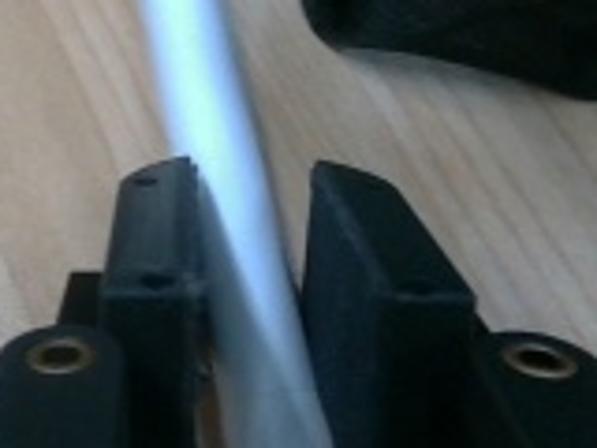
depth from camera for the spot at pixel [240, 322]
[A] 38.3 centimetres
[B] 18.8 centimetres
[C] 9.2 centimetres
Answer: [C]
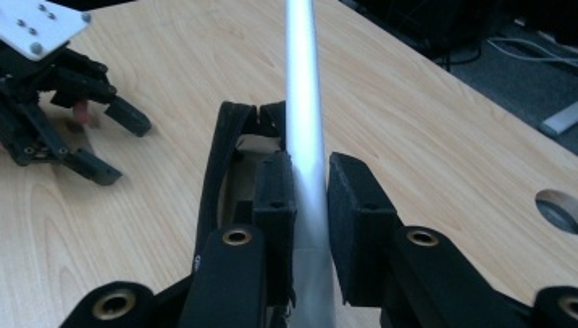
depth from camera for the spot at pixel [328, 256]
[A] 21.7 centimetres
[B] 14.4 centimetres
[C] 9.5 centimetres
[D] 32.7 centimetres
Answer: [C]
